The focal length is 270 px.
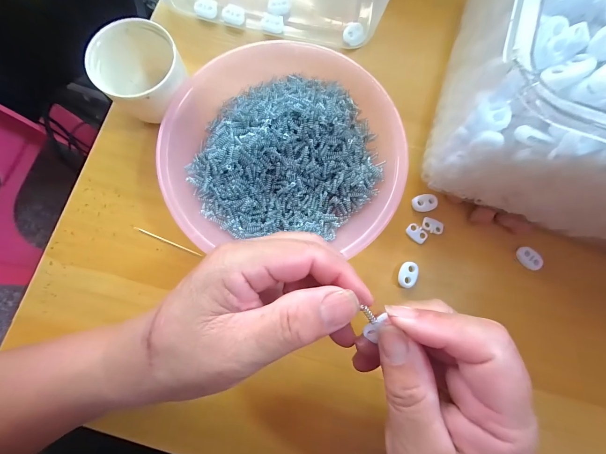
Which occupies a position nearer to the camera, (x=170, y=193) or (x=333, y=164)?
(x=170, y=193)

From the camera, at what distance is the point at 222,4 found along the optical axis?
26.6 cm

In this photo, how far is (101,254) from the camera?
0.745 ft

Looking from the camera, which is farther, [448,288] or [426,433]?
[448,288]

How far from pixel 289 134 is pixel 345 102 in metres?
0.059

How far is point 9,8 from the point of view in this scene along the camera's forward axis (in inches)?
18.27

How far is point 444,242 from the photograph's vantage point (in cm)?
23.8

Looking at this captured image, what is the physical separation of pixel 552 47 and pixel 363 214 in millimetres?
137

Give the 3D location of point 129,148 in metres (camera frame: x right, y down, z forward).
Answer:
(-0.155, -0.070, 0.239)

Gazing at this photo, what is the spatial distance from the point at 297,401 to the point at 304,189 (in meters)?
0.175

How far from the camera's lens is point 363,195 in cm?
21.9

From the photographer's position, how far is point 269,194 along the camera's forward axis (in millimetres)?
222

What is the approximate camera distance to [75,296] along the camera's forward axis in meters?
0.219

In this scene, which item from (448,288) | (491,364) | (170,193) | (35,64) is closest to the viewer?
(491,364)

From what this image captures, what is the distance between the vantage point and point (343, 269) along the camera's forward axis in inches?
5.14

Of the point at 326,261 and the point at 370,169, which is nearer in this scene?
the point at 326,261

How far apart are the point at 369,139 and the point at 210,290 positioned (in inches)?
7.25

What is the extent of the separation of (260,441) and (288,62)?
310mm

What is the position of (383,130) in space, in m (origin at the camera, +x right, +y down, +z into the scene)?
(0.068, -0.081, 0.225)

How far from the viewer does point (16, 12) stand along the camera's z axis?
0.479 meters

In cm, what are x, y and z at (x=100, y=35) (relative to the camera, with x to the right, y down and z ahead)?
(-15.4, -14.6, 20.3)

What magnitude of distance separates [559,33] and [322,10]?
0.222 m

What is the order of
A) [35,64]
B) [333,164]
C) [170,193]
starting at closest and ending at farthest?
[170,193]
[333,164]
[35,64]
